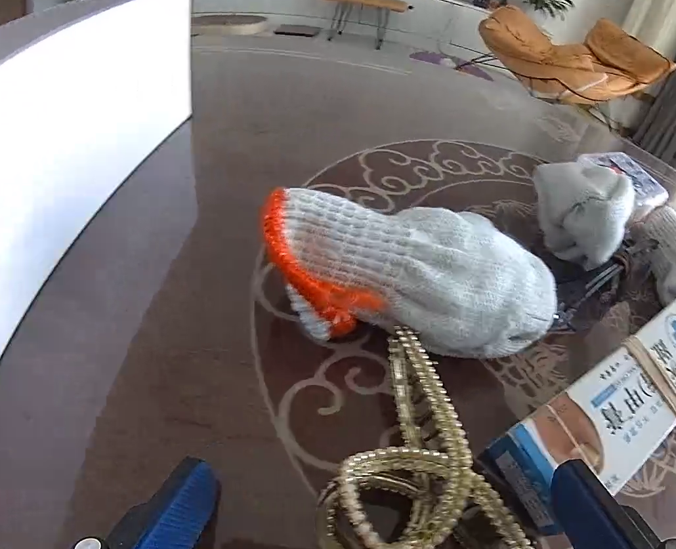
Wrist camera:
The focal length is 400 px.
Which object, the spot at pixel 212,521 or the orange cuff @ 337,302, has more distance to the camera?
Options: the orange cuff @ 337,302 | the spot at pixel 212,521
the orange cuff @ 337,302
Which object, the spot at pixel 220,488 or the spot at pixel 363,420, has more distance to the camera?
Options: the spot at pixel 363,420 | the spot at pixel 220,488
the spot at pixel 363,420
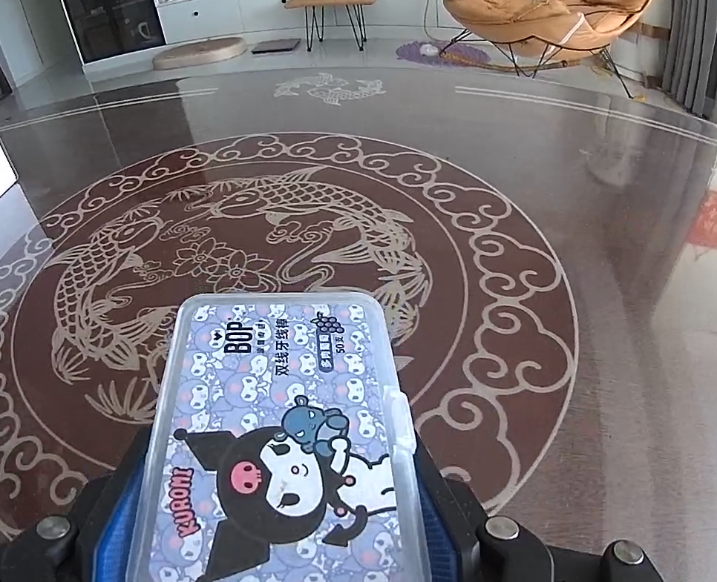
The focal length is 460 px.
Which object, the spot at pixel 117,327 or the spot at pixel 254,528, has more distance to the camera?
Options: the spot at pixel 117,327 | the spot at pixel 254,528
the spot at pixel 117,327
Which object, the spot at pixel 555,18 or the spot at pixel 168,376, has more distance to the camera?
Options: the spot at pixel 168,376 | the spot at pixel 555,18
the spot at pixel 555,18
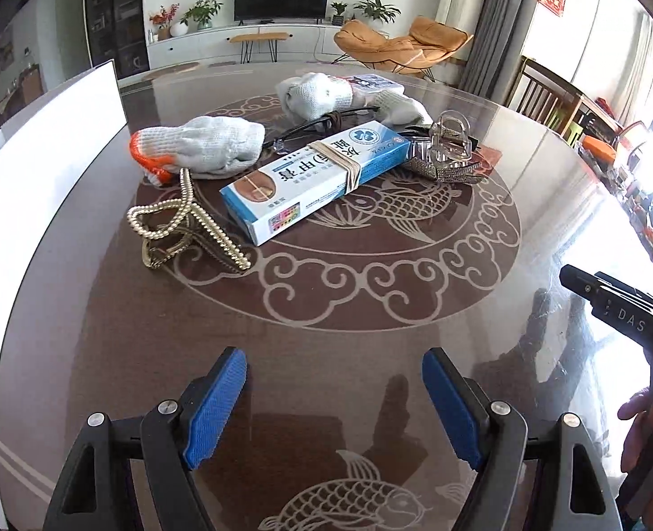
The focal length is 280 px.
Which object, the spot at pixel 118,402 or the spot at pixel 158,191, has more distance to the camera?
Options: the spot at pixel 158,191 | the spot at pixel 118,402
the spot at pixel 158,191
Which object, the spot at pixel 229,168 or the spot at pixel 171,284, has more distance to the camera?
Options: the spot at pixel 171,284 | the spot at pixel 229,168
the spot at pixel 229,168
